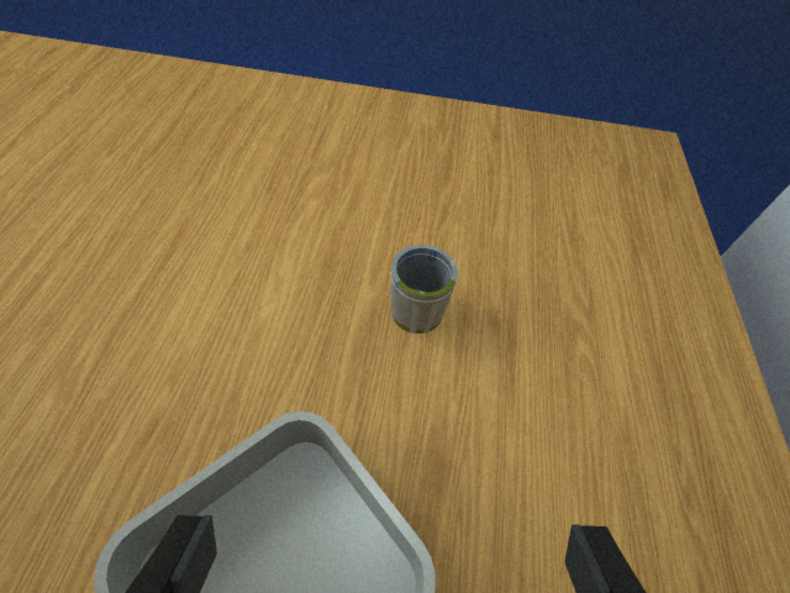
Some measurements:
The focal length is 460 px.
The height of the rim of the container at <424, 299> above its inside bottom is 5.4 cm.
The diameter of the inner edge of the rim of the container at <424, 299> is 4.6 cm.
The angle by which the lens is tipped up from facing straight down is 36 deg.
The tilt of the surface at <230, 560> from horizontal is 0 deg.
